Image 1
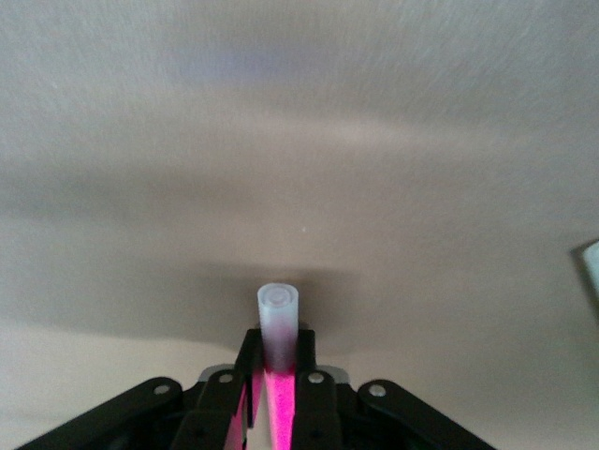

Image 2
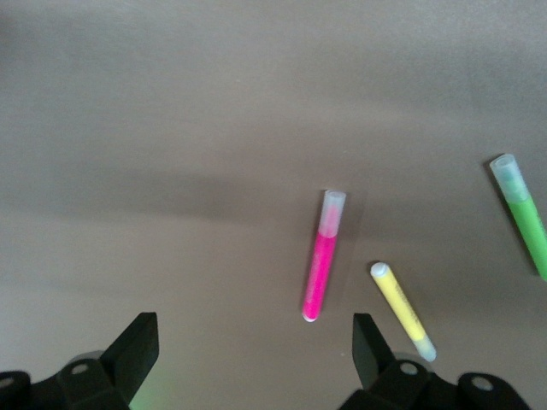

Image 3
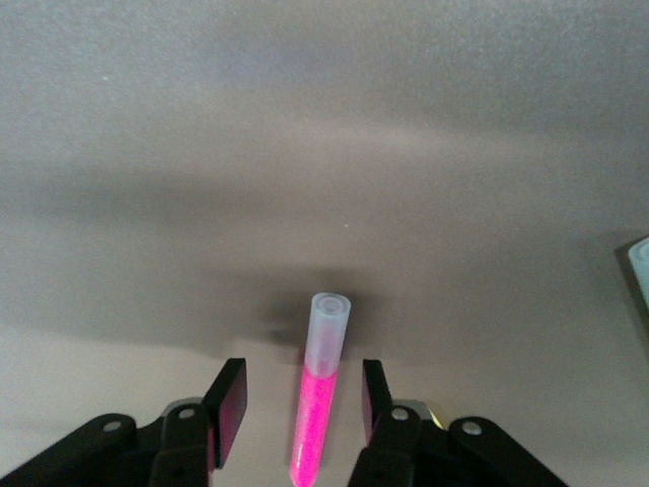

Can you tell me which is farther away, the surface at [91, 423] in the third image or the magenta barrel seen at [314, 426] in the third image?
magenta barrel seen at [314, 426] in the third image
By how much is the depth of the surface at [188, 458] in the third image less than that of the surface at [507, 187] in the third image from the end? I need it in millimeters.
33
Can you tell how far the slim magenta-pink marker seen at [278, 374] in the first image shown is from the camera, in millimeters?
154
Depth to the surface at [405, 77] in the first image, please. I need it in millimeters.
104
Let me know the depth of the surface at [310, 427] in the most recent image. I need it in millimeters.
188
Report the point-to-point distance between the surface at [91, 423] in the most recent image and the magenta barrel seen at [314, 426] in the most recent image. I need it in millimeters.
106
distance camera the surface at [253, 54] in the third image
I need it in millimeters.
114
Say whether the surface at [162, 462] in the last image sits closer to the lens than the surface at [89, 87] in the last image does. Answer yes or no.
yes
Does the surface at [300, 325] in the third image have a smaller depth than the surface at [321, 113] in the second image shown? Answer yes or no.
yes
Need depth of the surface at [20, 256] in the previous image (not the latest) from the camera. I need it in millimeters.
304
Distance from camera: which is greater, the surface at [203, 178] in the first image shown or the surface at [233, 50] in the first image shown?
surface at [203, 178] in the first image shown
